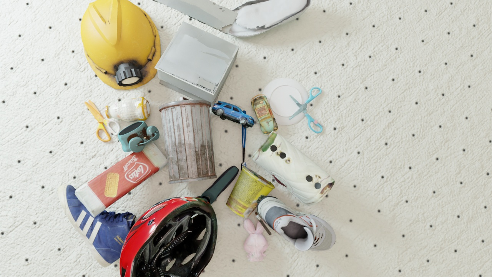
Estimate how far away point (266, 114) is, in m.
0.92
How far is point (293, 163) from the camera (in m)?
0.84
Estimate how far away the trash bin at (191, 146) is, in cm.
89.3
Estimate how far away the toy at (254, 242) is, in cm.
91.5
